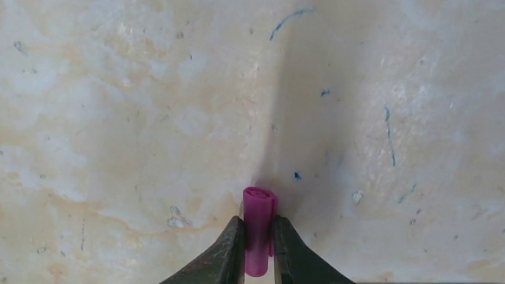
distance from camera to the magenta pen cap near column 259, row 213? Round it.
5 inches.
